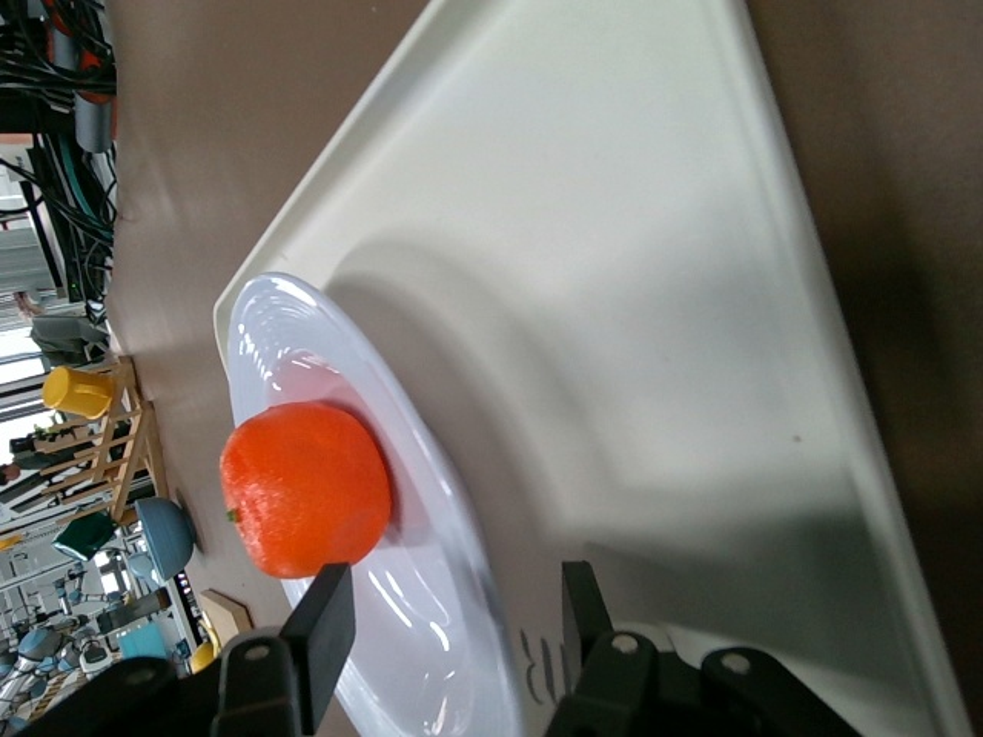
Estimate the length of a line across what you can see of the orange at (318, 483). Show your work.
True size ≈ 6.3 cm
Opposite edges: (229, 510), (387, 463)
Size in pixels = √((387 - 229)² + (510 - 463)²) = 165 px
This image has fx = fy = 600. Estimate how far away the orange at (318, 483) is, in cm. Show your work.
Distance from the camera = focal length × true size / size in pixels = 600 × 6.3 / 165 = 22.9 cm
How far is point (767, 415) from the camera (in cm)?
11.3
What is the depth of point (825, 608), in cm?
11.5
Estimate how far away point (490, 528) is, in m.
0.207
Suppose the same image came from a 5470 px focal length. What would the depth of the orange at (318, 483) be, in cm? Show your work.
Distance from the camera = focal length × true size / size in pixels = 5470 × 6.3 / 165 = 208.9 cm
